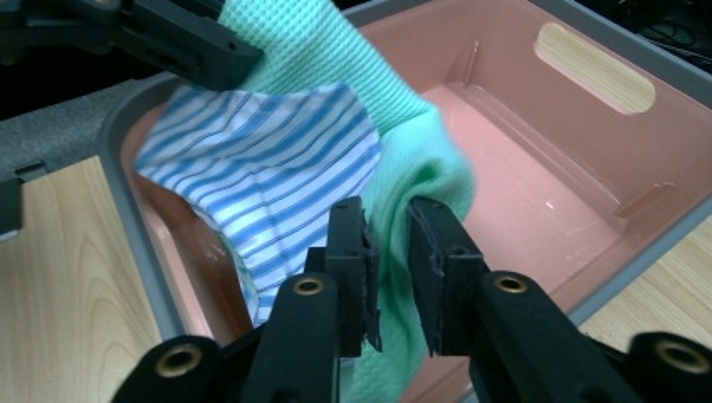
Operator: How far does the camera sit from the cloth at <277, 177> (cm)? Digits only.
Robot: 13.6
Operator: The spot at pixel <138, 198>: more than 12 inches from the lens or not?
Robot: No.
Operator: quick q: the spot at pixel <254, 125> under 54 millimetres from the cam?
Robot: No.
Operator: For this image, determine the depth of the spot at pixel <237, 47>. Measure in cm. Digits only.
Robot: 10.0
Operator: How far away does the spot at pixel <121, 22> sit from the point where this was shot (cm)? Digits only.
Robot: 10.7
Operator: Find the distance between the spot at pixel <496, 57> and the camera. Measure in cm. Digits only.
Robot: 27.8
